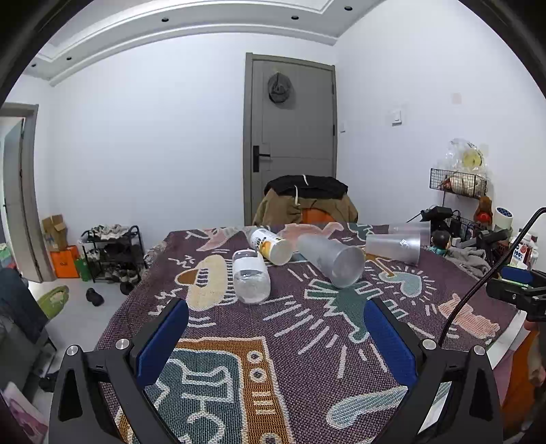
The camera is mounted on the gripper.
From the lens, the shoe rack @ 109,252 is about 57.8 in away.
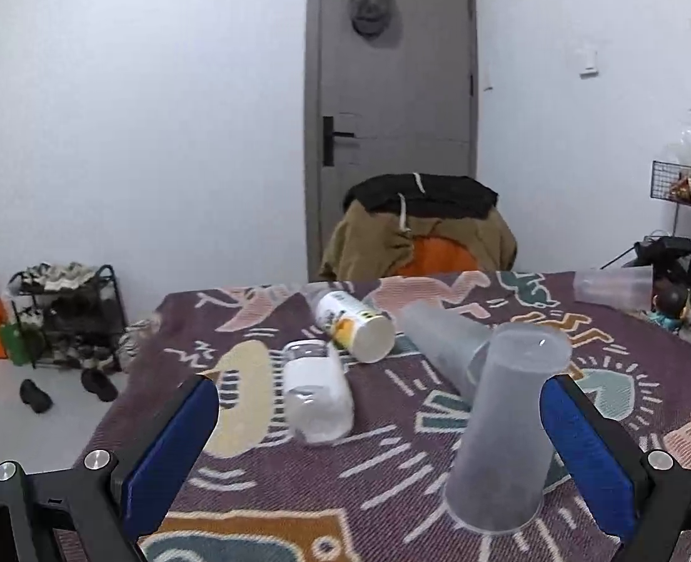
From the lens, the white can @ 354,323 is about 18.1 in away.
